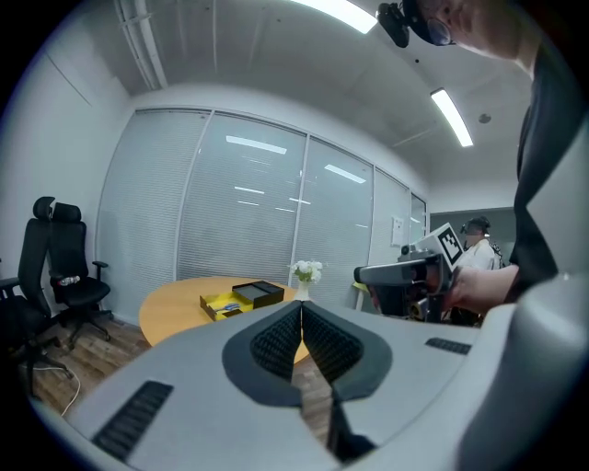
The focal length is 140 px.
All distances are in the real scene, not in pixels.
point [388, 145] distance from point [254, 231] ... 8.9 ft
point [389, 163] distance to camera ... 6.5 ft
camera depth of point [222, 169] ... 3.8 ft
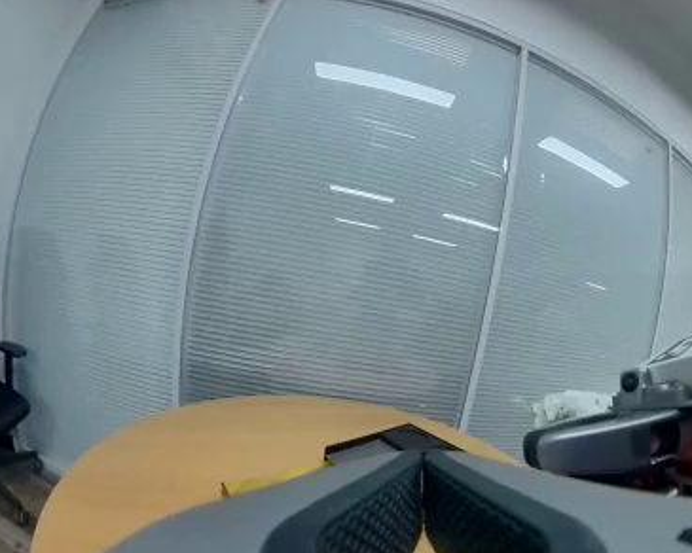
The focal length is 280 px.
point [560, 167] distance from point [378, 148] ... 2.6 ft
point [258, 82] distance to camera ... 3.4 ft
camera depth of point [668, 277] ... 3.1 ft
